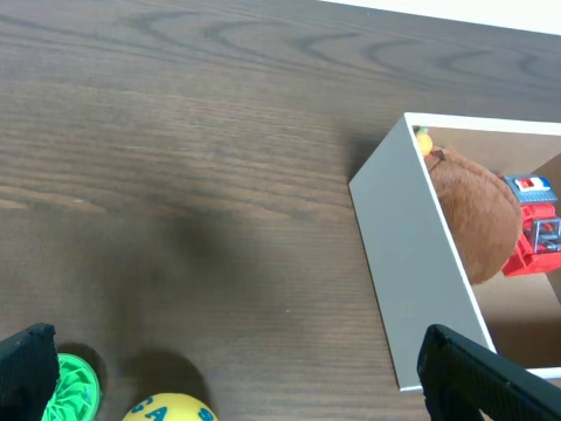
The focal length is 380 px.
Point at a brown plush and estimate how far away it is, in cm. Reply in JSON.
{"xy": [480, 206], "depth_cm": 27.4}
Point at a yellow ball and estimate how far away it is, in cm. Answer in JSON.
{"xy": [423, 138], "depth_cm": 29.7}
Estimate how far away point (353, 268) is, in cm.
32.9
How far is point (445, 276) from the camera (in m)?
0.240
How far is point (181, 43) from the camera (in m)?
0.430
